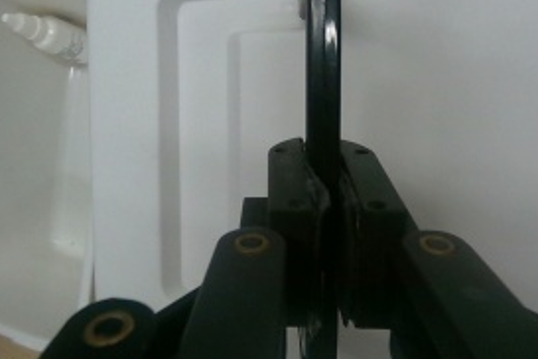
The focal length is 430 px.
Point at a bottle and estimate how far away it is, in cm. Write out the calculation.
Location: (46, 34)
Opposite edges: (39, 50), (52, 17)
Span in pixels = sqrt((52 - 39)^2 + (50 - 17)^2) = 35 px
Real span ≈ 3.0 cm
Depth = focal length * real span / span in pixels = 430 * 3.0 / 35 = 36.9 cm
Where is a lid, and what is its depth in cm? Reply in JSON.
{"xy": [503, 111], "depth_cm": 15.5}
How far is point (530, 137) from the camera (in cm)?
15.2
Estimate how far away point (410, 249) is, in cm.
7.0
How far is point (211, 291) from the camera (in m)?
0.060
